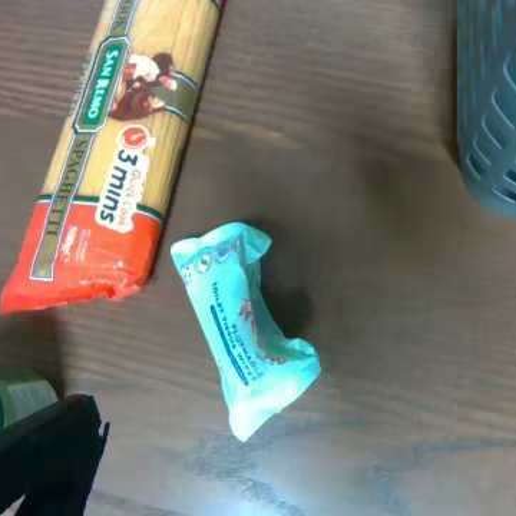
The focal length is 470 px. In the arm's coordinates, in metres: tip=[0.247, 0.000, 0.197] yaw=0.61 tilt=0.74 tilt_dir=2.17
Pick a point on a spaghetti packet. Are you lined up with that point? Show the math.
Spaghetti packet: pixel (92, 237)
Spot straight below the gripper: (316, 405)
Gap right in the picture ≈ -0.143 m
Gap up in the picture ≈ 0.100 m
Picture right, in the arm's axes = (cos(yaw), sin(yaw)) = (cos(0.61), sin(0.61)) = (0.820, 0.573)
Picture up, in the arm's axes = (-sin(yaw), cos(yaw)) = (-0.573, 0.820)
Move = gap right × picture right + gap up × picture up = -0.143 × (0.820, 0.573) + 0.100 × (-0.573, 0.820) = (-0.175, 0.000) m
Target = tip + move = (0.247, 0.000) + (-0.175, 0.000) = (0.072, 0.000) m
Distance to move = √((-0.175)² + 0.000²) = 0.175 m
Lined up (within 0.02 m)? 0.175 ≥ 0.02, so no
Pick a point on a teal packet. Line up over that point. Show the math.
Teal packet: pixel (267, 363)
Spot straight below the gripper: (316, 405)
Gap right in the picture ≈ -0.026 m
Gap up in the picture ≈ 0.022 m
Picture right, in the arm's axes = (cos(yaw), sin(yaw)) = (cos(0.61), sin(0.61)) = (0.820, 0.573)
Picture up, in the arm's axes = (-sin(yaw), cos(yaw)) = (-0.573, 0.820)
Move = gap right × picture right + gap up × picture up = -0.026 × (0.820, 0.573) + 0.022 × (-0.573, 0.820) = (-0.034, 0.003) m
Target = tip + move = (0.247, 0.000) + (-0.034, 0.003) = (0.213, 0.003) m
Distance to move = √((-0.034)² + 0.003²) = 0.034 m
Lined up before the move (within 0.02 m)? 0.034 ≥ 0.02, so no
